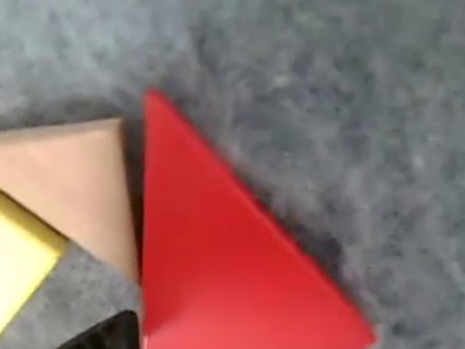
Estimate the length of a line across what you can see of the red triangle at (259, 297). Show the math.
Physical span ≈ 4.4 cm
Opposite edges: (143, 296), (348, 298)
Span in the image = √((348 - 143)² + (298 - 296)²) = 205 px
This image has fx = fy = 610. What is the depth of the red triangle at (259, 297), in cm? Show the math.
Distance from the camera = focal length × physical span / span in the image = 610 × 4.4 / 205 = 13.1 cm
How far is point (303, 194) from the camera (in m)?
0.130
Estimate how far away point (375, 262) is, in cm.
13.5
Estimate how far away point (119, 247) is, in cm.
12.9
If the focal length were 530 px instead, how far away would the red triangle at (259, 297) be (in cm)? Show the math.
Distance from the camera = focal length × physical span / span in the image = 530 × 4.4 / 205 = 11.4 cm
